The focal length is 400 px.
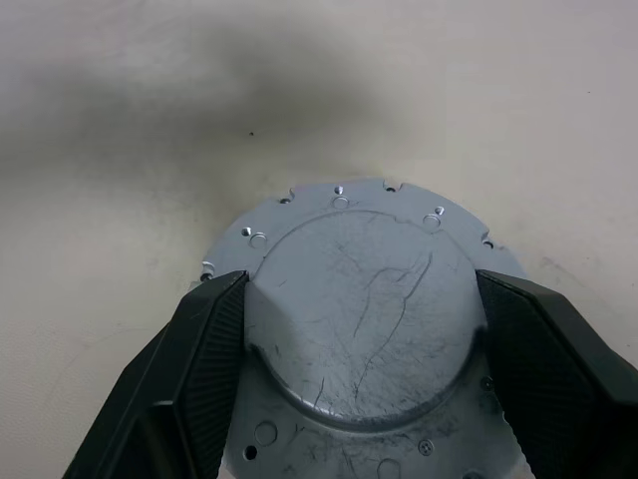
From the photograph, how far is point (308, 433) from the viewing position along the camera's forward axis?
0.079 meters

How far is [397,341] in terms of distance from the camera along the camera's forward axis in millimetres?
87

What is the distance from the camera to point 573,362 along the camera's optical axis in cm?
6.1

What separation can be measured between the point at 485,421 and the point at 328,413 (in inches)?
1.30

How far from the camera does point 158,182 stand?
16.3 cm

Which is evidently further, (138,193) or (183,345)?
(138,193)

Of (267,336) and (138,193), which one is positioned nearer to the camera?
(267,336)

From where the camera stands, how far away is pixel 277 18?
209 mm

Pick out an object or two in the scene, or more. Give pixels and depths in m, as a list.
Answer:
- grey round disc (364, 299): 0.092 m
- silver-grey metal disc (364, 329): 0.089 m

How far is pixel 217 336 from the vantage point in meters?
0.072

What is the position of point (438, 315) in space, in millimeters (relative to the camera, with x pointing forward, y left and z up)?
(90, -28, -18)

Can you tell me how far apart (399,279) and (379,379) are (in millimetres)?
24

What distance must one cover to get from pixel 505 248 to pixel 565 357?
4.5 cm

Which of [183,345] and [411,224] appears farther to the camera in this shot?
[411,224]

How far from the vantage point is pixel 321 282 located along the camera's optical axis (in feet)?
0.312

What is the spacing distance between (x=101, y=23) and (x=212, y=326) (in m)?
0.223

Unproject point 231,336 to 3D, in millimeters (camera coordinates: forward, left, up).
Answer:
(81, 17, -20)

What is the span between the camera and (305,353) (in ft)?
0.284
